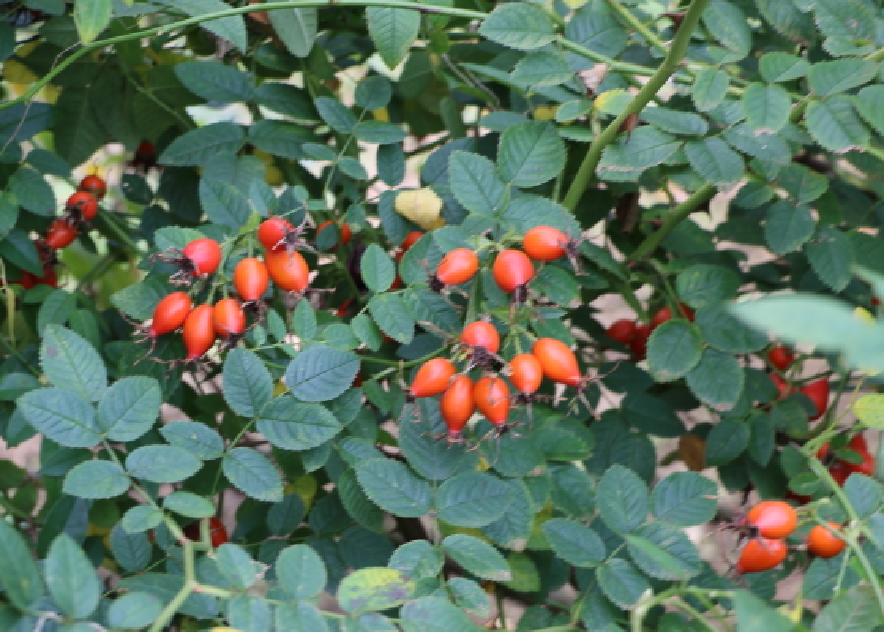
For a two-finger grasp, how wide is the serrated leaf near 393,487, in cm? Digits only.
1.5
For a two-finger grasp, how wide is the glossy red fruit near 458,405, in cm? Digits only.
1.1
For a two-finger grasp, how wide is the green leaf near 295,424, in cm? Digits only.
1.5
how long is the green leaf near 295,424
Answer in cm. Digits only.
2.6
Can you estimate how long the glossy red fruit near 458,405 is, in cm? Digits only.
1.9
From end to end, how long is the serrated leaf near 393,487, in cm? Digits only.
2.7
